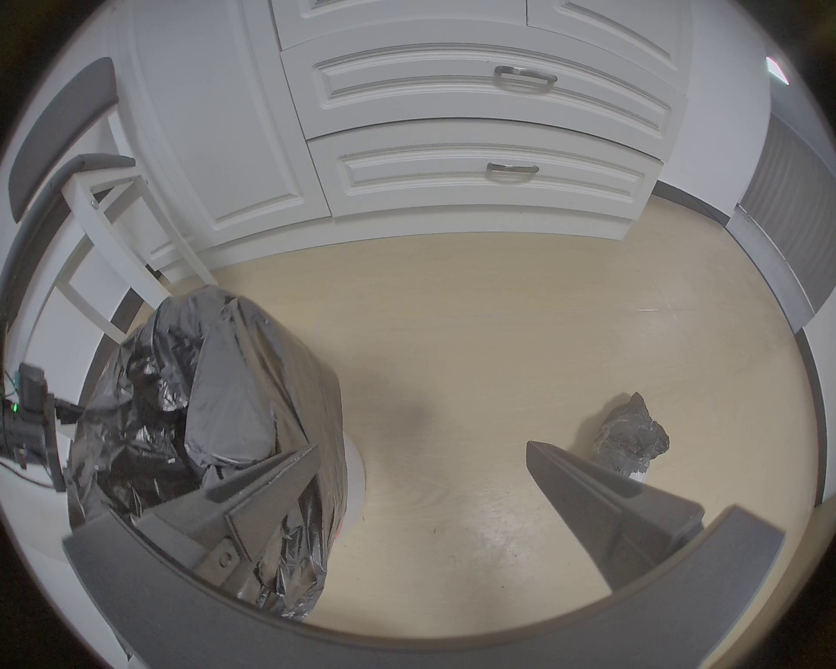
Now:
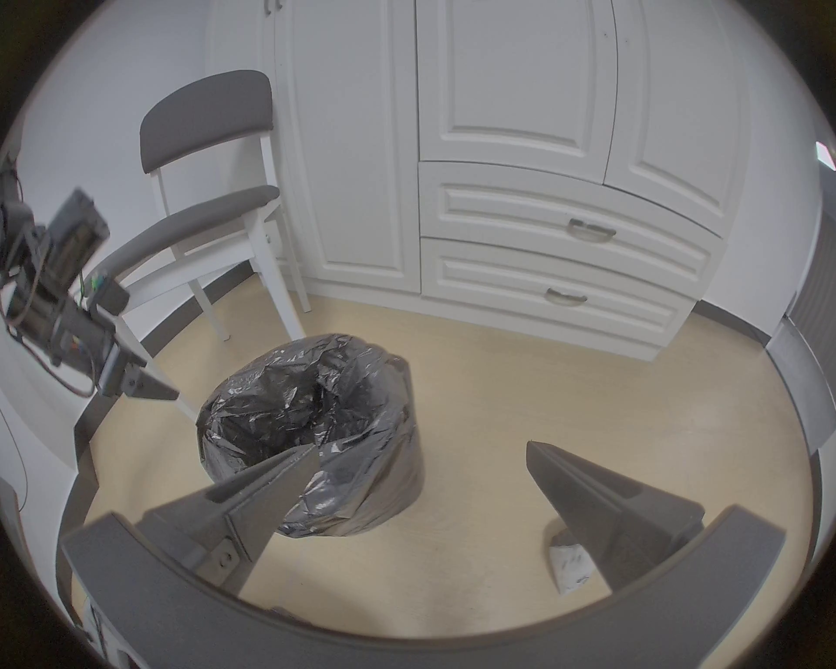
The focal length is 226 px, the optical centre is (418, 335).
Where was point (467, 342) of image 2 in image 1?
[404, 256]
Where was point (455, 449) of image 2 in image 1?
[420, 392]
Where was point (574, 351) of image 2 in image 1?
[535, 239]
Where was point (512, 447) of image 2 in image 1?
[493, 368]
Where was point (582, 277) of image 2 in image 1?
[526, 142]
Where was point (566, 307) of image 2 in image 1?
[515, 184]
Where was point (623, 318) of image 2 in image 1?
[585, 188]
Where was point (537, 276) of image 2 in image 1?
[470, 150]
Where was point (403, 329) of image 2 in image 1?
[323, 265]
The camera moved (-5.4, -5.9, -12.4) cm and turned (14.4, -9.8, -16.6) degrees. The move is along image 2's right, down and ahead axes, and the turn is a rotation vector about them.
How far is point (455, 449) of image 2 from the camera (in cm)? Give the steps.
Same point in image 1: (420, 392)
Lens distortion: too large to triangulate
Depth by eye ~ 41.5 cm
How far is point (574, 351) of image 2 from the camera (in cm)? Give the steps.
Same point in image 1: (535, 239)
Lens distortion: too large to triangulate
Depth by eye ~ 59.5 cm
